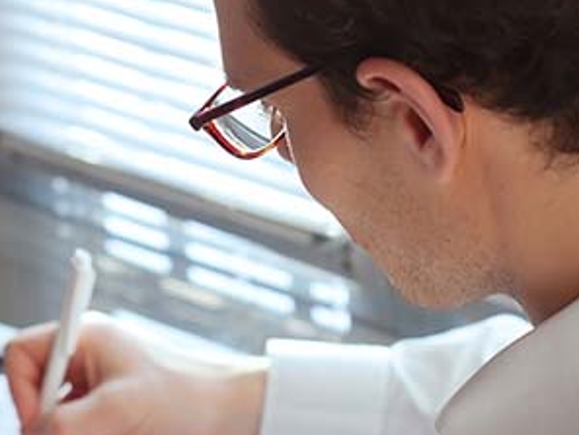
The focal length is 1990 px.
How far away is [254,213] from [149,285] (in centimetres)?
13

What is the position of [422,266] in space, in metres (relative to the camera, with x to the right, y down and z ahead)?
(0.08, 0.03, 1.18)

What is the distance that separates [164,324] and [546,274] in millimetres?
586

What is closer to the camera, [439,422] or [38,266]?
[439,422]

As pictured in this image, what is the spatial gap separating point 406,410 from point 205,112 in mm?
378

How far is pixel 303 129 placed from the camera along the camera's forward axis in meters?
1.17

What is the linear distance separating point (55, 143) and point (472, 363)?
2.21ft

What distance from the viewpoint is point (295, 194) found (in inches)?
72.2

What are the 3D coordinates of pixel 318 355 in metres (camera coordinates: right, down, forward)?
(0.02, 0.10, 1.52)

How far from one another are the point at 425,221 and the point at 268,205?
26.9 inches

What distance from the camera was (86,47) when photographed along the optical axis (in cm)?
196

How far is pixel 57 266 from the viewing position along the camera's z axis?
5.78ft

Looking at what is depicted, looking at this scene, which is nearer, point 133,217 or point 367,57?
point 367,57

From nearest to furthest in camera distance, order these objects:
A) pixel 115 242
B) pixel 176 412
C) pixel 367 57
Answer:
pixel 367 57 < pixel 176 412 < pixel 115 242

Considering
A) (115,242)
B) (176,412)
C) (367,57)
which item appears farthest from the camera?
(115,242)

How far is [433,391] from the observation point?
149cm

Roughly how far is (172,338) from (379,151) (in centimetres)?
52

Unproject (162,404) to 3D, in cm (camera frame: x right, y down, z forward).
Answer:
(-9, 14, 146)

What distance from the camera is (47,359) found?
58.0 inches

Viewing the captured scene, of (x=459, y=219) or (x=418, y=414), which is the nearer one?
(x=459, y=219)

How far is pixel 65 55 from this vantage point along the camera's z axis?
199 cm

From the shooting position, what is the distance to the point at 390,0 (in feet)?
3.48

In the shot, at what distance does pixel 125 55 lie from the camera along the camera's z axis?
1.93 m
